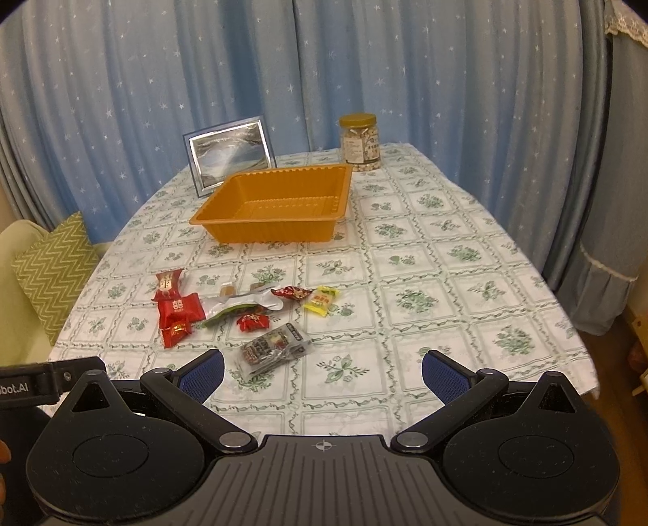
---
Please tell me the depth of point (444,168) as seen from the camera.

Approx. 104.2 cm.

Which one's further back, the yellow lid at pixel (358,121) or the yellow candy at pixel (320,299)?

The yellow lid.

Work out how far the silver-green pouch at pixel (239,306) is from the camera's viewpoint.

Approx. 37.3 cm.

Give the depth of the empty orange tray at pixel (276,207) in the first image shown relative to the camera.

Approx. 61.1 cm.

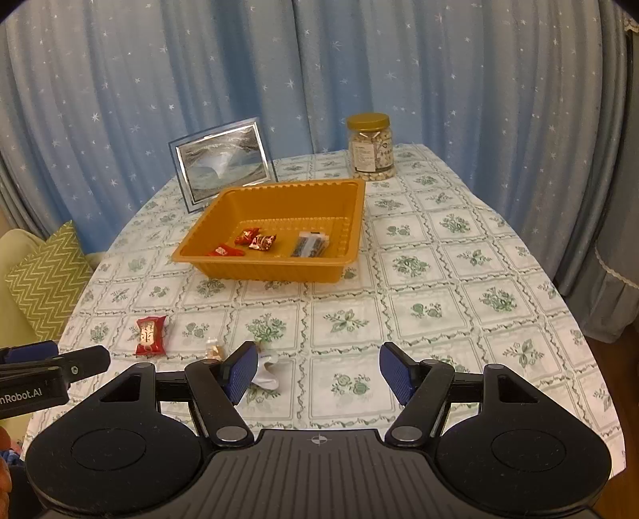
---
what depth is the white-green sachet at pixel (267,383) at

Approx. 29.3 cm.

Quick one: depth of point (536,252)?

Approx. 113.7 cm.

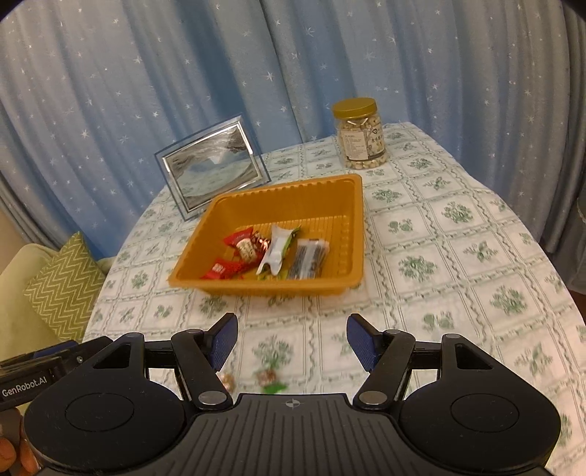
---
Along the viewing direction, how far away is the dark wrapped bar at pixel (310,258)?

Approx. 37.7 cm.

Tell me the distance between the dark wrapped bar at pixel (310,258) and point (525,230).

Approx. 34.7 cm.

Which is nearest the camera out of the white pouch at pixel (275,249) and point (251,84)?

The white pouch at pixel (275,249).

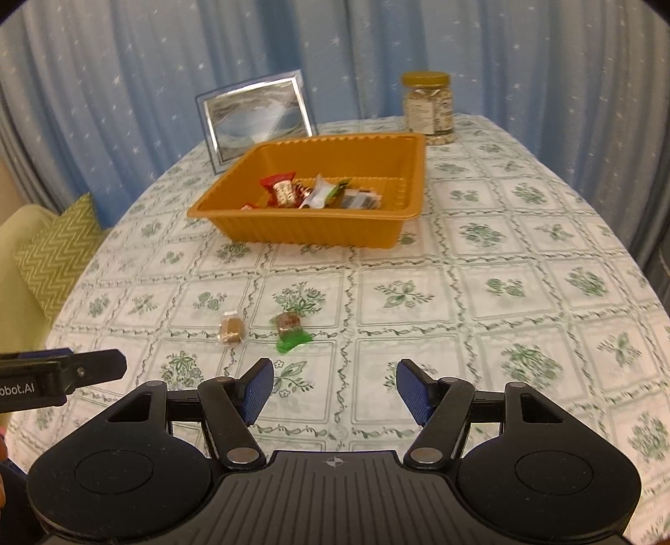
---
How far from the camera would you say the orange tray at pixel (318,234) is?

Approx. 33.7 cm.

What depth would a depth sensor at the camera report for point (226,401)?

Approx. 7.9 cm.

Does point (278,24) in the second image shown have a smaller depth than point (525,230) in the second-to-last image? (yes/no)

No.

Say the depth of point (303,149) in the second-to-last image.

Approx. 72.0 cm.

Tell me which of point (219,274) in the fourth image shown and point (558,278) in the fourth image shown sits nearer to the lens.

Point (558,278) in the fourth image shown.

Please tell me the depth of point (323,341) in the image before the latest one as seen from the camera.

Approx. 30.9 cm.

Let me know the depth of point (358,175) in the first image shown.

Approx. 70.2 cm.

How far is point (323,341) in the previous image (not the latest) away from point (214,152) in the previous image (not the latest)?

Approx. 45.6 cm.

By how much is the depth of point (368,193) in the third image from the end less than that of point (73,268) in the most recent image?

16.9 cm.

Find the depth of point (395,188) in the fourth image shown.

Approx. 41.4 cm.

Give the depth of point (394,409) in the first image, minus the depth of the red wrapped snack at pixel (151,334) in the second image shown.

-7.7 cm.

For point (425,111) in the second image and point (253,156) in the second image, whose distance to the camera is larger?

Point (425,111) in the second image.

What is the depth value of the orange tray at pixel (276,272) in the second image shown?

Approx. 40.1 cm.

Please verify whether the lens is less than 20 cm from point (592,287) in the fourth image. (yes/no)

No.

